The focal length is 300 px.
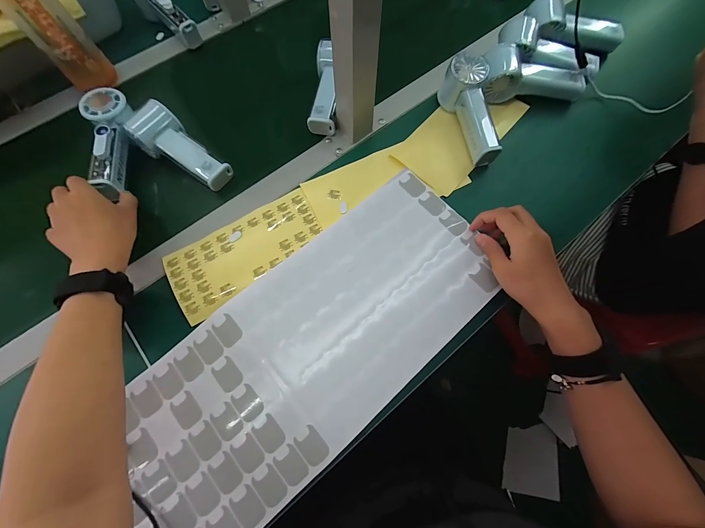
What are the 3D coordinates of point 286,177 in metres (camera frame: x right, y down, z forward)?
(-0.097, -0.128, 0.438)

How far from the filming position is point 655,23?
0.695 m

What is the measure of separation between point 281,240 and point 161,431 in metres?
0.242

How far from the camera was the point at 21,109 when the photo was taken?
468mm

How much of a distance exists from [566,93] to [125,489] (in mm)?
681

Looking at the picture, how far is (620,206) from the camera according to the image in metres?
0.568

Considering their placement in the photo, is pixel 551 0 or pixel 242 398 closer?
pixel 242 398

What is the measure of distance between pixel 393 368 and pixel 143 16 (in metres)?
0.722

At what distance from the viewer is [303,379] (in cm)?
31.7

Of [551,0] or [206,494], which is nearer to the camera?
[206,494]

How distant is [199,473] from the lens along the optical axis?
0.957ft

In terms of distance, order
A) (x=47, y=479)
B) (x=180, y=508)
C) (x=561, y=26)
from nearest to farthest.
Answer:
(x=47, y=479)
(x=180, y=508)
(x=561, y=26)

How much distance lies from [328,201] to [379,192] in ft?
0.229

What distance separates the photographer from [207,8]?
52.7cm

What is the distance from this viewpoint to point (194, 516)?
28.1 centimetres

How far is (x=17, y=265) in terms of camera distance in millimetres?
430

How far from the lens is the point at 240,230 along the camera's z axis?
389 millimetres

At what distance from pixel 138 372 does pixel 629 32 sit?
1300 mm

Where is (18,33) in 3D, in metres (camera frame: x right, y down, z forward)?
(-0.454, -0.313, 0.404)

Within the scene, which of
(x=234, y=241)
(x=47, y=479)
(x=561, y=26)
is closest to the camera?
(x=47, y=479)

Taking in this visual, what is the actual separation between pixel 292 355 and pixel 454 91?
0.420m

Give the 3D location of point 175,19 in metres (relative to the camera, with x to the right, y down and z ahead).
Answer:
(-0.289, -0.400, 0.487)

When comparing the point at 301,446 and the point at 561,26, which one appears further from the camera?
the point at 561,26
